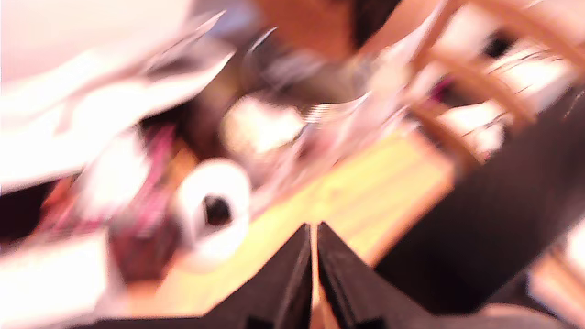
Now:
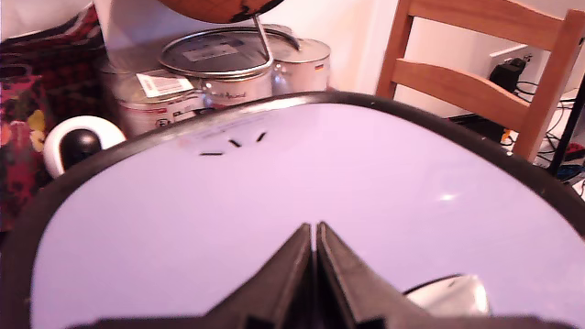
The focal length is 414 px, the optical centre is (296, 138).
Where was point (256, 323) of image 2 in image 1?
on the gripper
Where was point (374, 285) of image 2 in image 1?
on the gripper
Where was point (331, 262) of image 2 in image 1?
on the gripper
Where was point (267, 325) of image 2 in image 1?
on the gripper
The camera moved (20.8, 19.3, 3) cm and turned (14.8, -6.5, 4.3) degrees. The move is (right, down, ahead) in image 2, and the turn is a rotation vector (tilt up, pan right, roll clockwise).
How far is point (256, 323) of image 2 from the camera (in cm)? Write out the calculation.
Same point in image 1: it moves with the camera, so can't triangulate
Estimated depth ≈ 6.3 cm
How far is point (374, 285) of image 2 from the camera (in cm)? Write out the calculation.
Same point in image 1: it moves with the camera, so can't triangulate
Estimated depth ≈ 9.0 cm
